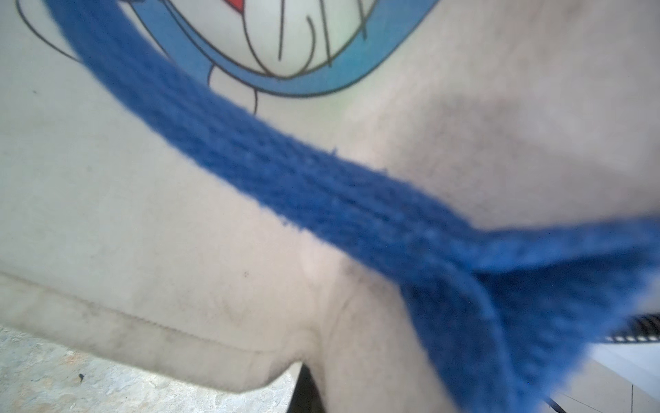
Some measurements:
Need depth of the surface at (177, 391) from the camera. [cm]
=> 22.6 cm
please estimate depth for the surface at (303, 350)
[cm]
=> 8.8 cm
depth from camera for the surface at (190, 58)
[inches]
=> 3.2 in
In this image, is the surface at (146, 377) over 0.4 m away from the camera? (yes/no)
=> no
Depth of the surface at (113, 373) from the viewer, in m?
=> 0.203 m
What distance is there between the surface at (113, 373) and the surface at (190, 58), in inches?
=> 10.3 in
